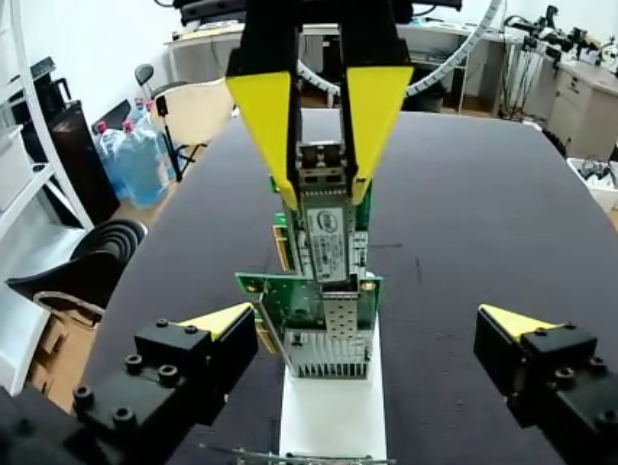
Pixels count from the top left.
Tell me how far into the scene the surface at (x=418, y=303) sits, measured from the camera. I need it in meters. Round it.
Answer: Approximately 0.28 metres.
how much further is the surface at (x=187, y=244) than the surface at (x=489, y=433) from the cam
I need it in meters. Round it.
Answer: The gap is 0.19 metres.
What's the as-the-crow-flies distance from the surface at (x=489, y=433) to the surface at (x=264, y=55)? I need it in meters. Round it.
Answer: Looks like 0.30 metres.
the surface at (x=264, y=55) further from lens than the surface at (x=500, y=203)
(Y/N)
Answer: N
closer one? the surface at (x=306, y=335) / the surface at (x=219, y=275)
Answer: I'd say the surface at (x=306, y=335).
